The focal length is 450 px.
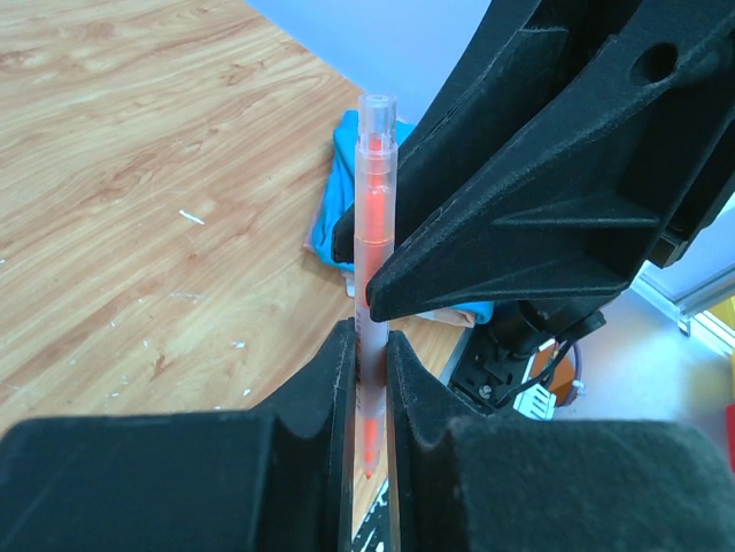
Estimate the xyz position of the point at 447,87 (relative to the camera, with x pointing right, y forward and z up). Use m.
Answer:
(0.020, 0.121, 0.052)

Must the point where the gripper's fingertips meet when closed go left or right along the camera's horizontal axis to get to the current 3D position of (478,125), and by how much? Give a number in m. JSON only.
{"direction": "right", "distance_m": 0.029}

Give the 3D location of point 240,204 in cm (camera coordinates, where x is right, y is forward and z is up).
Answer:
(-14.3, 47.7, 8.1)

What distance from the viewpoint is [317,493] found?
0.062 m

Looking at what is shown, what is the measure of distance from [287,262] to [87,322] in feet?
0.599

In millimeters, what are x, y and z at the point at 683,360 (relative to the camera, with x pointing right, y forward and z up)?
(447, 641, -116)

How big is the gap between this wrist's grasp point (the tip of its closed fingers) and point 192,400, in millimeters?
259

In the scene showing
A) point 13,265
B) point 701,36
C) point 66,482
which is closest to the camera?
point 66,482

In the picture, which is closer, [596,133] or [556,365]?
[596,133]

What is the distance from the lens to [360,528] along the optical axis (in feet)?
1.144

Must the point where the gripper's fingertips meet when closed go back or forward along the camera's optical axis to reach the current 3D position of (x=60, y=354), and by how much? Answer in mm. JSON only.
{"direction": "forward", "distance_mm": 183}

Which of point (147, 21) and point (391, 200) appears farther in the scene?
point (147, 21)

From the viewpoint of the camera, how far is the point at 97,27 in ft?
1.769

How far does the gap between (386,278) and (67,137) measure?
0.472 meters

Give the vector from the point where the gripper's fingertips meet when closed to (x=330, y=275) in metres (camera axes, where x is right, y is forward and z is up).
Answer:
(-0.046, 0.323, 0.023)

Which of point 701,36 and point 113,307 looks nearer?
point 701,36

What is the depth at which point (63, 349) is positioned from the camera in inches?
13.18

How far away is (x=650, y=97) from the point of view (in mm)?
90

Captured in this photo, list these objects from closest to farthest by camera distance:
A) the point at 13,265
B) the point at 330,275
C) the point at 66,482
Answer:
the point at 66,482
the point at 13,265
the point at 330,275

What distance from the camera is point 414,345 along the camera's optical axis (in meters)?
0.466

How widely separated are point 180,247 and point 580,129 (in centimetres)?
39.7

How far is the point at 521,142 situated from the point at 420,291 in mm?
41

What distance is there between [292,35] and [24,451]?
0.836 meters

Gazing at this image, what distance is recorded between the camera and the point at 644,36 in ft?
0.297

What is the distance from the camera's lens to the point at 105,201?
41.5cm

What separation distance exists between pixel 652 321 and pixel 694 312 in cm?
8.8

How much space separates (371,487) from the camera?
369 mm
